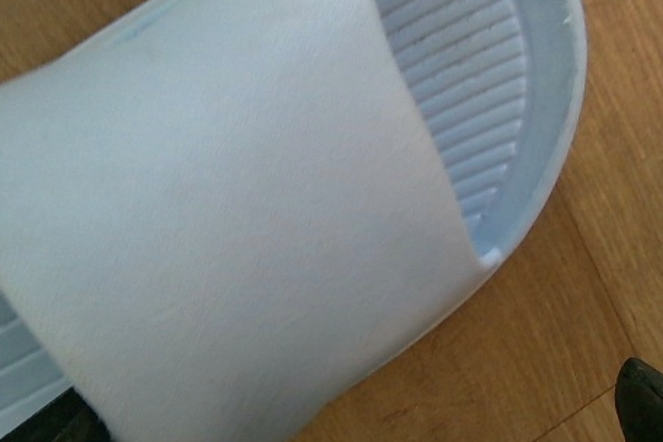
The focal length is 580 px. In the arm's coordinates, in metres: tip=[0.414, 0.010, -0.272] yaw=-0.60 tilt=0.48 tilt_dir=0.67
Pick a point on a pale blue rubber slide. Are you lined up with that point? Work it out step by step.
Pale blue rubber slide: pixel (228, 223)
Where the gripper would land: (369, 367)
Offset right in the image ≈ -0.025 m
Offset up in the image ≈ 0.025 m
Image right, in the arm's axes = (cos(yaw), sin(yaw)) = (cos(-0.60), sin(-0.60)) = (0.825, -0.565)
Image up, in the arm's axes = (-sin(yaw), cos(yaw)) = (0.565, 0.825)
Move = offset right × image right + offset up × image up = -0.025 × (0.825, -0.565) + 0.025 × (0.565, 0.825) = (-0.007, 0.035) m
Goal = tip + move = (0.414, 0.010) + (-0.007, 0.035) = (0.407, 0.045) m
Length of the move = √((-0.007)² + 0.035²) = 0.036 m
Lined up (within 0.02 m)? 0.036 ≥ 0.02, so no
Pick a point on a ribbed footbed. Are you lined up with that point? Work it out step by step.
Ribbed footbed: pixel (467, 79)
Where the gripper would land: (369, 367)
Offset right in the image ≈ 0.029 m
Offset up in the image ≈ 0.059 m
Image right, in the arm's axes = (cos(yaw), sin(yaw)) = (cos(-0.60), sin(-0.60)) = (0.825, -0.565)
Image up, in the arm's axes = (-sin(yaw), cos(yaw)) = (0.565, 0.825)
Move = offset right × image right + offset up × image up = 0.029 × (0.825, -0.565) + 0.059 × (0.565, 0.825) = (0.057, 0.032) m
Goal = tip + move = (0.414, 0.010) + (0.057, 0.032) = (0.471, 0.042) m
Length of the move = √(0.057² + 0.032²) = 0.065 m
Lined up (within 0.02 m)? 0.065 ≥ 0.02, so no
